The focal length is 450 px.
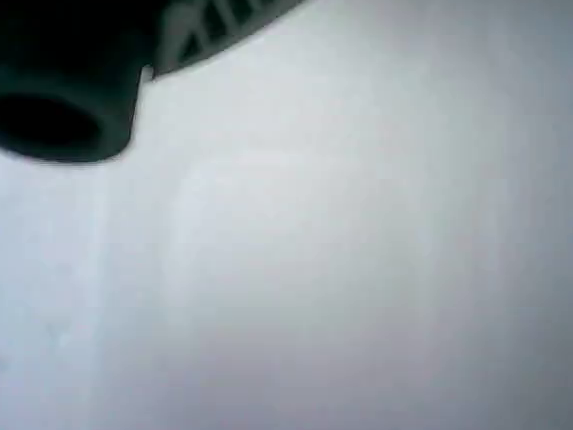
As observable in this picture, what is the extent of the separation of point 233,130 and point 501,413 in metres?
0.207

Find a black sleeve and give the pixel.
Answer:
(51, 115)

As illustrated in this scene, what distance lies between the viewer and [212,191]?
22.1cm

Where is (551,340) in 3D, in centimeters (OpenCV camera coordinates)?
(13.9, 6.6, 23.9)

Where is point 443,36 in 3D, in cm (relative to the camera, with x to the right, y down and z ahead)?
(7.2, -8.2, 20.7)

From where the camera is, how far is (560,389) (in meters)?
0.245

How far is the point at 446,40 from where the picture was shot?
0.207m

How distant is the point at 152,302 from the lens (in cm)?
23.3

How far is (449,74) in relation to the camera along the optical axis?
0.210 meters

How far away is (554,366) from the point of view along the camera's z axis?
0.794ft

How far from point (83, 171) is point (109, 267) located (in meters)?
0.049

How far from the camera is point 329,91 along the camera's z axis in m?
0.212

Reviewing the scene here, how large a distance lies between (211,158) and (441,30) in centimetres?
12.2

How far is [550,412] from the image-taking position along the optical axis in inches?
9.75
